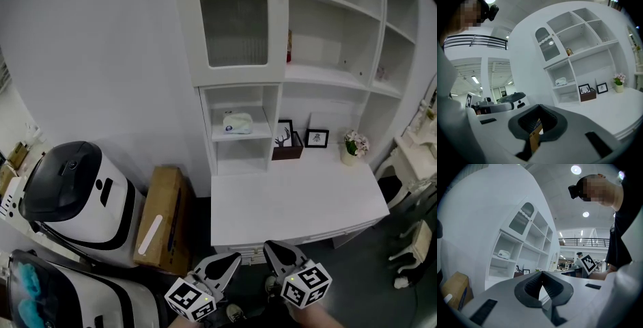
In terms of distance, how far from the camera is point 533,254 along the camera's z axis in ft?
3.460

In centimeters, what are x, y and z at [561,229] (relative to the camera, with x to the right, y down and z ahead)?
(249.9, -201.2, 547.4)

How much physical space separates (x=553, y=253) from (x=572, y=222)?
190.36 inches

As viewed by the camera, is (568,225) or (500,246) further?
(568,225)

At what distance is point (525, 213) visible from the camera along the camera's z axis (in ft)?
1.811

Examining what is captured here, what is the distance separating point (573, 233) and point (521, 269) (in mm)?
6585

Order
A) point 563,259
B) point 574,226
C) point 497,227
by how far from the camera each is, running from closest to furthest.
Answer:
point 497,227 → point 574,226 → point 563,259

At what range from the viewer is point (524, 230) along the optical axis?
1.851 feet

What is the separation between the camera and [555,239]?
196.6cm

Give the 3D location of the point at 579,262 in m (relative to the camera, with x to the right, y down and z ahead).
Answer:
(0.132, 0.054, 0.133)

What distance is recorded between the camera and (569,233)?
5497 mm

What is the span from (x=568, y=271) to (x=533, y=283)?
12.1 cm

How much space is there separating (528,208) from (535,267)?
1.183m

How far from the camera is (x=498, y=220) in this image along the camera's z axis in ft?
1.138

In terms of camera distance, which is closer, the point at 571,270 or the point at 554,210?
the point at 571,270

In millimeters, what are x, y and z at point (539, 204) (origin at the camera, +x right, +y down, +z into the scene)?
(-19, -1208, 1140)

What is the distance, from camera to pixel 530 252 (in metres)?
0.971

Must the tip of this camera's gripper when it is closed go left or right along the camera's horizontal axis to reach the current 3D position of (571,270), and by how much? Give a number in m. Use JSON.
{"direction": "right", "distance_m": 0.096}

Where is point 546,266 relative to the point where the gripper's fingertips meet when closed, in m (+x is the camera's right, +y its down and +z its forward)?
(0.137, 0.395, 0.935)

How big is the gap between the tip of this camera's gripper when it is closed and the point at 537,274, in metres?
0.023

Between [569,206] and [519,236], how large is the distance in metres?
4.906

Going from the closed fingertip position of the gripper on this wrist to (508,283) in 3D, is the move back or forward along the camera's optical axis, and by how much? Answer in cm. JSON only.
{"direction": "back", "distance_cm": 5.9}

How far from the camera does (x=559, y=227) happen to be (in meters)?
5.489

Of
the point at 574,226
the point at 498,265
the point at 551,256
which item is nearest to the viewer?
the point at 498,265

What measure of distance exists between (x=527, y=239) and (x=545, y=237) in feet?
1.128

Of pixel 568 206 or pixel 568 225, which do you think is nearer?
pixel 568 206

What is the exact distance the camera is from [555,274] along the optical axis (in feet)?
0.291
